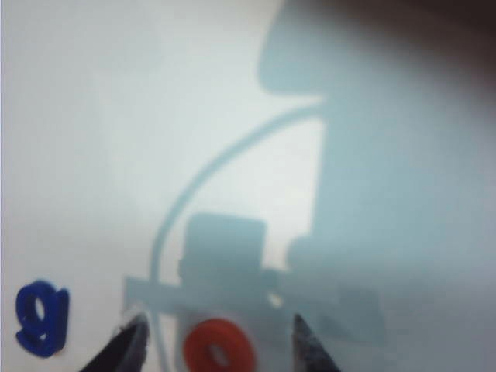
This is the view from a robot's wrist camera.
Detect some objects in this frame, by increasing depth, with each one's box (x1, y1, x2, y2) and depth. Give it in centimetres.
red ring: [183, 319, 256, 372], 12.4 cm
blue plastic letter: [16, 281, 69, 358], 15.2 cm

